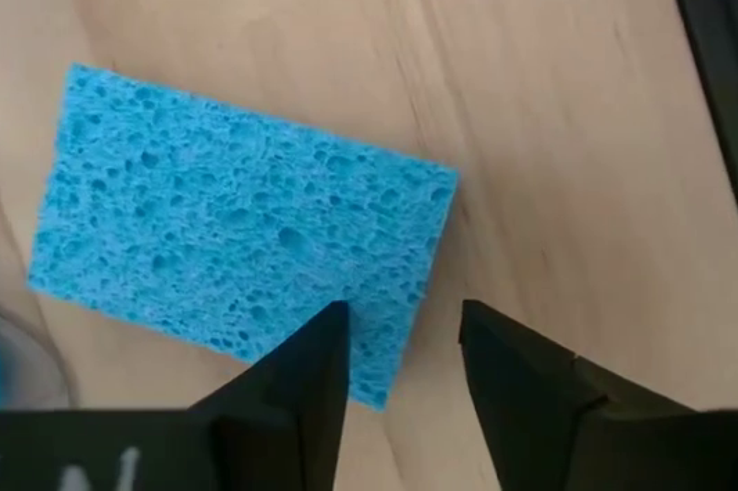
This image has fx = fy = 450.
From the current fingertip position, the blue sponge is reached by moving 4.5 cm to the left, 2.4 cm up and 1.1 cm forward.
